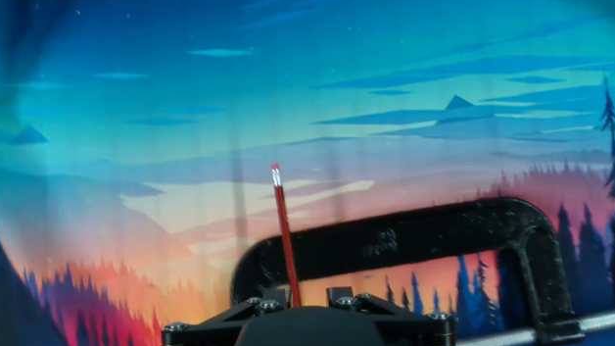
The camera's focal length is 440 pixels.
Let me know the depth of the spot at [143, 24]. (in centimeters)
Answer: Roughly 43.8 centimeters
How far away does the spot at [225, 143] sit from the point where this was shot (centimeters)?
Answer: Roughly 42.7 centimeters
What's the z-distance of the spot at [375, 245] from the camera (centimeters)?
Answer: Roughly 40.0 centimeters
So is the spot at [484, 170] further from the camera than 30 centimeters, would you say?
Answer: Yes
